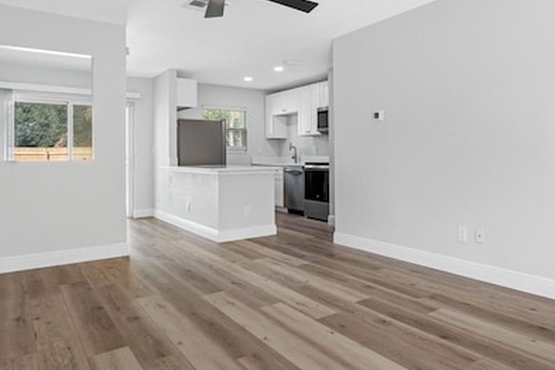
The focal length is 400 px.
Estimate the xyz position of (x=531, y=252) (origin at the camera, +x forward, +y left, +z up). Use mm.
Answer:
(2872, -1981, -526)

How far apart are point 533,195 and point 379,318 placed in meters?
1.54

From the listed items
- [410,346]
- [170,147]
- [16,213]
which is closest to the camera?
[410,346]

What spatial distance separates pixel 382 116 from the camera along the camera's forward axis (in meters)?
4.15

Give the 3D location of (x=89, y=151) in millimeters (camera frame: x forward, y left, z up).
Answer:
(4527, 1945, 367)

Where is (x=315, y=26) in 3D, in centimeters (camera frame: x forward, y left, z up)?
(435, -44, 179)

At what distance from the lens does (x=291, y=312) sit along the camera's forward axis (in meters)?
2.79

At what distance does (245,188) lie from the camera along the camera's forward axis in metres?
5.37

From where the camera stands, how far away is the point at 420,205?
12.4 ft

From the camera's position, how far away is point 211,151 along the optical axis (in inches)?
285

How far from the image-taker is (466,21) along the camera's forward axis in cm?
322

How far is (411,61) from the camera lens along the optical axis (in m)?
3.77

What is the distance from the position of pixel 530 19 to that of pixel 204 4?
2.86 meters

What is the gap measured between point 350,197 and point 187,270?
195 cm

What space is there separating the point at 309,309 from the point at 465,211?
165 centimetres

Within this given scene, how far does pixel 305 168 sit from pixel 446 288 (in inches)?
164

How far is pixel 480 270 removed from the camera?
323 cm

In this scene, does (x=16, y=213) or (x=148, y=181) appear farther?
(x=148, y=181)

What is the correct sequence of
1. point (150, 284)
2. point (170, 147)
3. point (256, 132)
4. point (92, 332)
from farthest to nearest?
1. point (256, 132)
2. point (170, 147)
3. point (150, 284)
4. point (92, 332)

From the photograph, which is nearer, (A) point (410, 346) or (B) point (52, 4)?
(A) point (410, 346)

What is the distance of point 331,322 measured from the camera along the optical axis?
2587 mm

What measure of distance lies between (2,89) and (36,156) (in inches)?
27.2

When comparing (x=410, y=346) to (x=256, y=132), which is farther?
(x=256, y=132)
